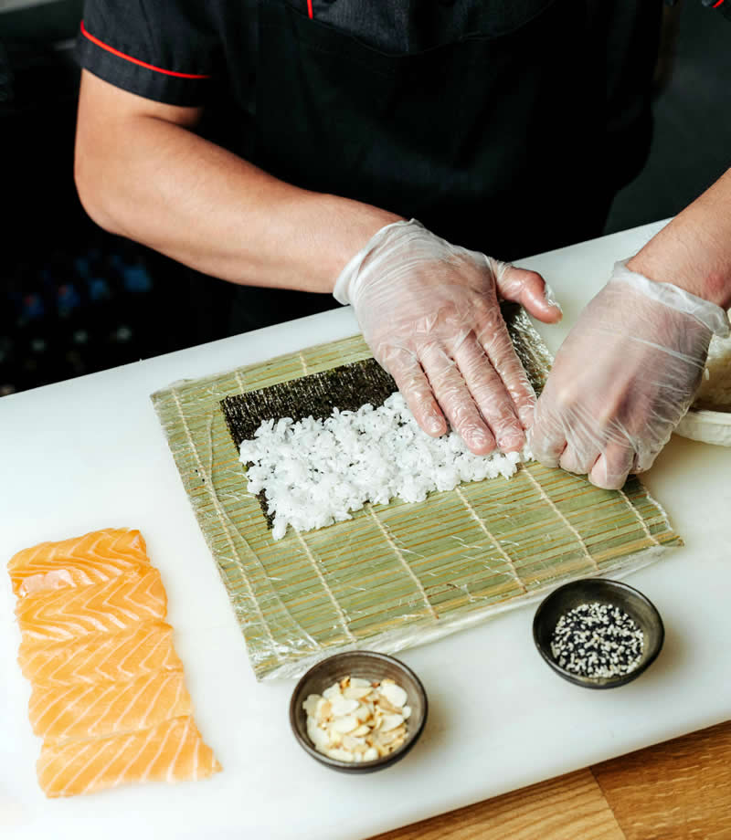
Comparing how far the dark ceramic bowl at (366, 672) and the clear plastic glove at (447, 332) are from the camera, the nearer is the dark ceramic bowl.
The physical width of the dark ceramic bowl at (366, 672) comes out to 8 cm.
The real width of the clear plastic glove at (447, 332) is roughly 12 cm.
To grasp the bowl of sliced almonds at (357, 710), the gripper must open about 8 cm.
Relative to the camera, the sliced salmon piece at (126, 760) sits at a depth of 74 cm.
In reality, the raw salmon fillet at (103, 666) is 9 cm wide.
